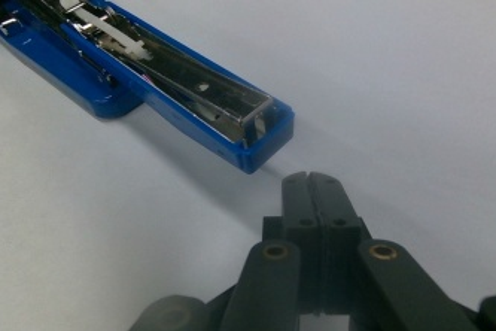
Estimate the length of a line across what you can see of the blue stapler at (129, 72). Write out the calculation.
Physical size ≈ 4.6 cm
Opposite edges: (104, 117), (155, 29)
Size in pixels = sqrt((155 - 104)^2 + (117 - 29)^2) = 102 px
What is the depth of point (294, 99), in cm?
15.6
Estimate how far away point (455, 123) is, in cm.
14.6
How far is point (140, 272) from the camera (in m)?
0.11
